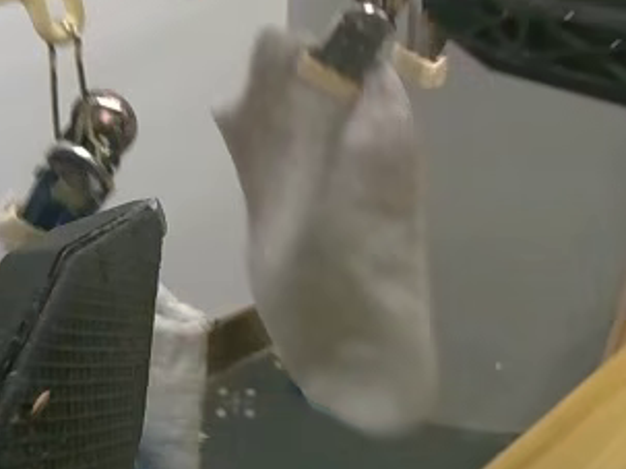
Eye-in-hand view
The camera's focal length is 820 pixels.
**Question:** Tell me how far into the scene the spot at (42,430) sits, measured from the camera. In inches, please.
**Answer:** Approximately 3 in.

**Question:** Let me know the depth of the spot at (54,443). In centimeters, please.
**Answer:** Approximately 7 cm.

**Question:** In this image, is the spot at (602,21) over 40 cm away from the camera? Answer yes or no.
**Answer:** No.

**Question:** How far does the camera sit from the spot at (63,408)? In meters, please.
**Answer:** Approximately 0.08 m.

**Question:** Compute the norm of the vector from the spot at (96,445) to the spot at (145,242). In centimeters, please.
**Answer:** Approximately 3 cm.

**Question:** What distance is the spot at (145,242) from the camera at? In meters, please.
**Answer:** Approximately 0.10 m.

